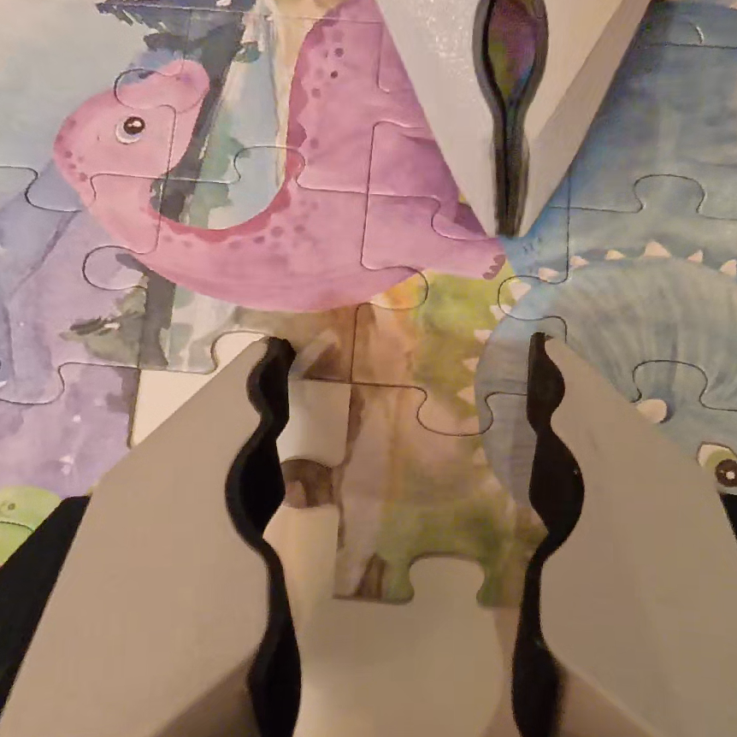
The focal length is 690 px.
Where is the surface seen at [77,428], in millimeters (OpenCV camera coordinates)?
(-62, 15, 154)

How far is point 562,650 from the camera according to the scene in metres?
0.069

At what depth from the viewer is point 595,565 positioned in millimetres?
80

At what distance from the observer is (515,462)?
0.146m

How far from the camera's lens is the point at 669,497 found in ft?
0.297

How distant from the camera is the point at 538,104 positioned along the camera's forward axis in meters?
0.133

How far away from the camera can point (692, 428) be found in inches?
5.75

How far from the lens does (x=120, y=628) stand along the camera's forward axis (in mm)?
75

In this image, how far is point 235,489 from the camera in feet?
0.314

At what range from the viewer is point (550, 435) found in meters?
0.105

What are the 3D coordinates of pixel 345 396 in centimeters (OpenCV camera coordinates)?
(-0.4, 0.7, 15.3)
